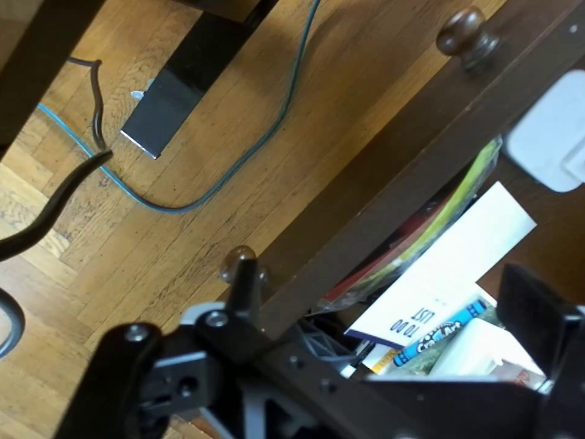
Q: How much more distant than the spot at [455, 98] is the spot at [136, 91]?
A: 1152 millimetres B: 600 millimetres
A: B
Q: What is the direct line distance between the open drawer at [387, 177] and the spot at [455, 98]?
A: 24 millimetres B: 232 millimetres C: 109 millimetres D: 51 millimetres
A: D
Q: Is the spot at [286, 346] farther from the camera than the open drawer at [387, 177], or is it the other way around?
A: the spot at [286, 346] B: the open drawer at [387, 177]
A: B
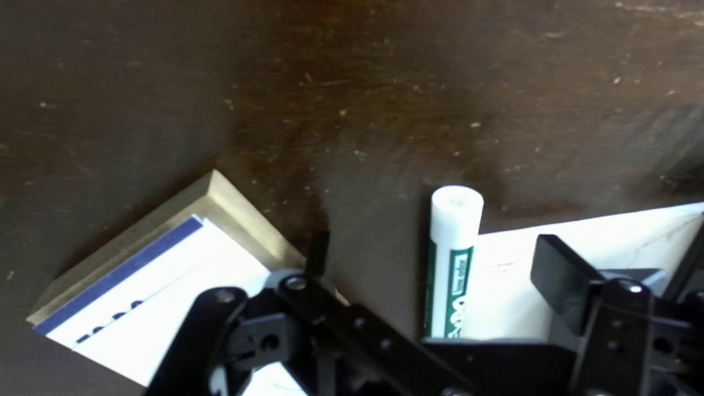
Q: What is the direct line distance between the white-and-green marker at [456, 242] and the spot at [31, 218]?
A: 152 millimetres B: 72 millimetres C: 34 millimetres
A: A
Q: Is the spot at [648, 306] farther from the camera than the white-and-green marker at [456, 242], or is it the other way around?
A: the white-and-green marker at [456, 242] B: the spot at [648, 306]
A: A
